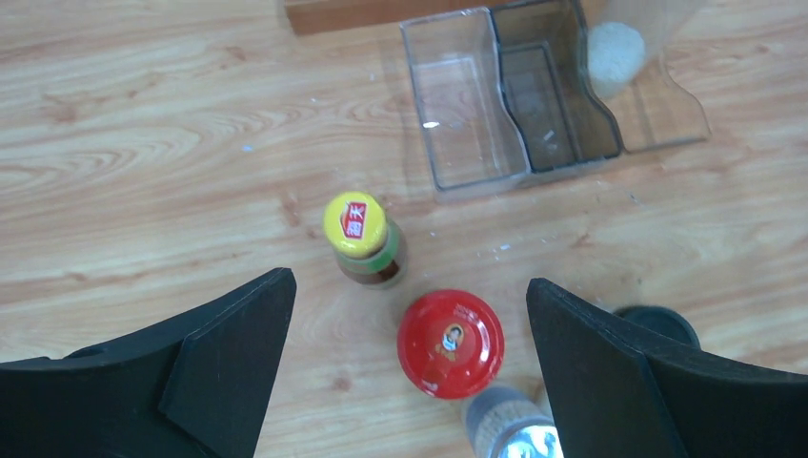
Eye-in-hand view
If you compare the yellow-capped bottle and the silver-lidded jar, the one nearest the gripper jaws is the yellow-capped bottle.
